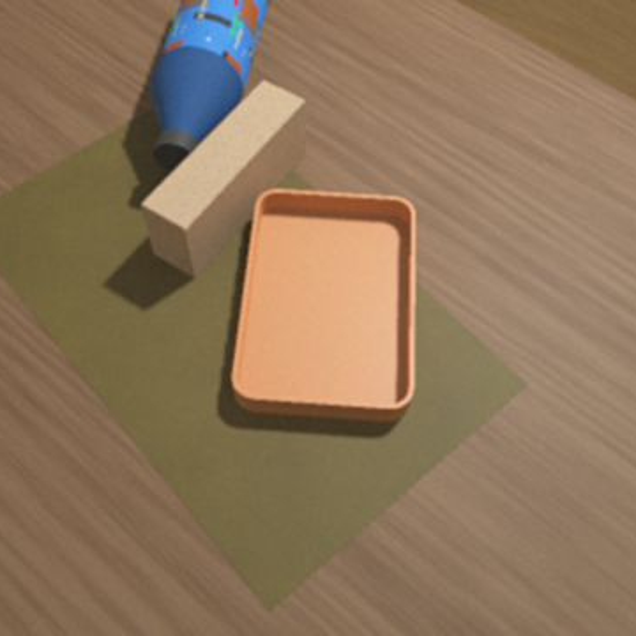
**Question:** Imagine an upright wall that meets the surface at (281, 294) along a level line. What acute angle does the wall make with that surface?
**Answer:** 90°

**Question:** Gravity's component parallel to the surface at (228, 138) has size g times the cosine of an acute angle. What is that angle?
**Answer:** 90°

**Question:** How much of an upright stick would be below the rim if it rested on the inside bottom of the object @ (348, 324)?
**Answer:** 1.7 centimeters

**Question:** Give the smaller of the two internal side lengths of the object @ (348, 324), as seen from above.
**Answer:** 10.3 centimeters

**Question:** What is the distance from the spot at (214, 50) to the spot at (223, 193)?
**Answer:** 12.0 centimeters

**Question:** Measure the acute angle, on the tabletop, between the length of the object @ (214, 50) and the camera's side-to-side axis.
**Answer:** 81°

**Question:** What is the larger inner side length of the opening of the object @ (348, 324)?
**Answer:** 15.3 centimeters

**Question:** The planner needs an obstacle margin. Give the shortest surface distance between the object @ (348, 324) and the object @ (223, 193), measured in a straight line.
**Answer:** 0.5 centimeters

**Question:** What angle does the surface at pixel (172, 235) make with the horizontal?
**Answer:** 90°

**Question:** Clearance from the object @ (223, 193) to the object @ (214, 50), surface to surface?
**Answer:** 0.7 centimeters

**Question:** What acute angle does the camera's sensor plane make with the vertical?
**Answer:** 60°

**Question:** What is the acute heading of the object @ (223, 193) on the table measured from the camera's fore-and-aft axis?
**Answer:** 32°

